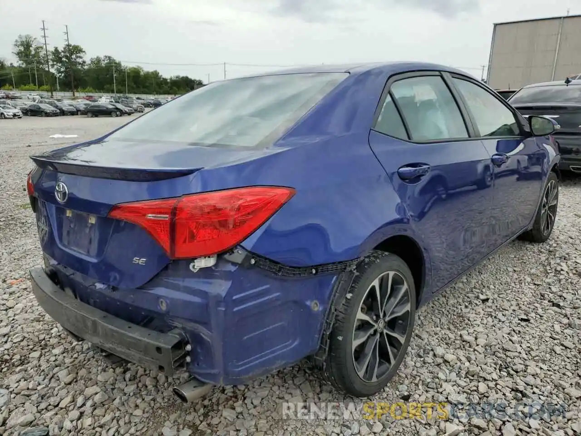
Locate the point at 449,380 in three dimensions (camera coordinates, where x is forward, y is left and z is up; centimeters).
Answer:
(245, -86, -88)

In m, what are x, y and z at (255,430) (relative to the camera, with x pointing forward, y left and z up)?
(2.10, 0.16, -0.99)

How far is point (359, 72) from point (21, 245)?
399cm

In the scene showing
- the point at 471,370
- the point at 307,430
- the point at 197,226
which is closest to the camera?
the point at 197,226

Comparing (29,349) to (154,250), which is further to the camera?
(29,349)

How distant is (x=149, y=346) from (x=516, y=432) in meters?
1.70

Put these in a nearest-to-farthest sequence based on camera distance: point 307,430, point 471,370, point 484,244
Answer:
point 307,430
point 471,370
point 484,244

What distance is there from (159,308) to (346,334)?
2.65 ft

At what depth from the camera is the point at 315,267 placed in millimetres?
1818

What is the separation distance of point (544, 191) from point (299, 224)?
343 centimetres

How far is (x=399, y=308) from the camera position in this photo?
2361mm

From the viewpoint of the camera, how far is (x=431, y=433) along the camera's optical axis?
208 cm

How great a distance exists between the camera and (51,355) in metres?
2.71

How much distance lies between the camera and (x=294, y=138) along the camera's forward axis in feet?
6.32

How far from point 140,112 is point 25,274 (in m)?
50.9

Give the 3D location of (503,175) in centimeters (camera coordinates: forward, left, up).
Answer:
(321, -151, 30)

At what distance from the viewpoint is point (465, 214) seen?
110 inches

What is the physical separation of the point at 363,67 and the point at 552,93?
259 inches

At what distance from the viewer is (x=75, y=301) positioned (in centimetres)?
202

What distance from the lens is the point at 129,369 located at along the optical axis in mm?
2547

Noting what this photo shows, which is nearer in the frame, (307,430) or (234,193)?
(234,193)

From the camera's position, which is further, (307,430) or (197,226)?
(307,430)

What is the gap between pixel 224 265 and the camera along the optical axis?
5.24 ft
